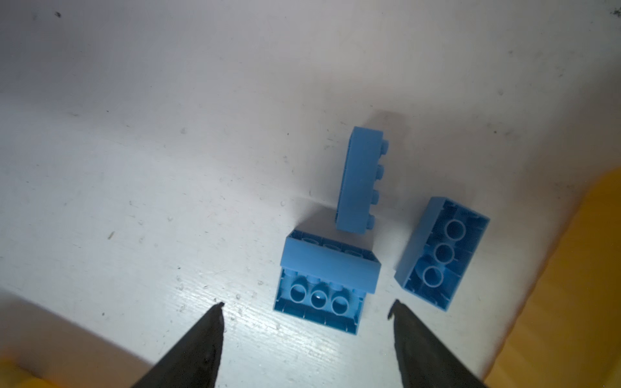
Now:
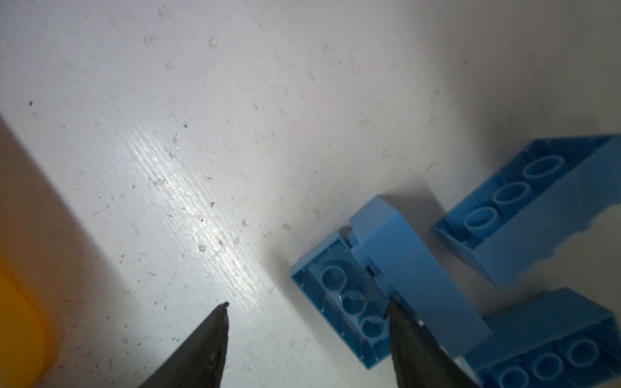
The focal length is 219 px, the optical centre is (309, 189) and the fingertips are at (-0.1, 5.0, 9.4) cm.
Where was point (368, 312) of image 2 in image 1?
[333, 297]
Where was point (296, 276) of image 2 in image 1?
[277, 306]
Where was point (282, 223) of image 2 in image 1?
[257, 282]
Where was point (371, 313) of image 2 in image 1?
[335, 296]
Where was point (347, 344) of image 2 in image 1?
[331, 327]
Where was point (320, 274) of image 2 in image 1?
[289, 295]
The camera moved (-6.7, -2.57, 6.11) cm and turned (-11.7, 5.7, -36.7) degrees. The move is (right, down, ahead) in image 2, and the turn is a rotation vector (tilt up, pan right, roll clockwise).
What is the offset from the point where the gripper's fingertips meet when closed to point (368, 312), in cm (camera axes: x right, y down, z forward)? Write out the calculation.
Same point in image 1: (333, 297)
Lens distortion: small
With the camera's turn undone = (333, 297) rotated by (11.7, -5.7, 36.7) degrees = (260, 236)
Parallax in x = 260 − 368 = -108 px
Pixels from centre = 260 − 309 = -49 px
Depth = (focal length × move right − pixels from centre × move ahead) / parallax = (219 × (-6.7) − (-49) × 6.11) / (-108) = (-1467.3 − (-299.39)) / (-108) = -1167.91 / (-108) = 10.8 cm
Right of the camera ≈ 2.9 cm
Down from the camera ≈ 5.7 cm
From the fingertips = (right, down, depth) − fingertips = (2.9, 5.7, 10.8) − (-0.1, 5.0, 9.4) = (3.0, 0.7, 1.4) cm
Is that point where the fingertips would close? maybe
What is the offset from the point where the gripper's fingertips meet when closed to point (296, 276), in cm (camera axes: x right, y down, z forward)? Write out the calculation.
Same point in image 1: (277, 306)
Lens distortion: small
With the camera's turn undone = (277, 306) rotated by (11.7, -5.7, 36.7) degrees = (210, 213)
Parallax in x = 210 − 296 = -86 px
Pixels from centre = 210 − 309 = -99 px
Depth = (focal length × move right − pixels from centre × move ahead) / parallax = (219 × (-6.7) − (-99) × 6.11) / (-86) = (-1467.3 − (-604.89)) / (-86) = -862.41 / (-86) = 10.0 cm
Right of the camera ≈ -0.6 cm
Down from the camera ≈ 3.8 cm
From the fingertips = (right, down, depth) − fingertips = (-0.6, 3.8, 10.0) − (-0.1, 5.0, 9.4) = (-0.5, -1.2, 0.6) cm
Is that point where the fingertips would close? maybe
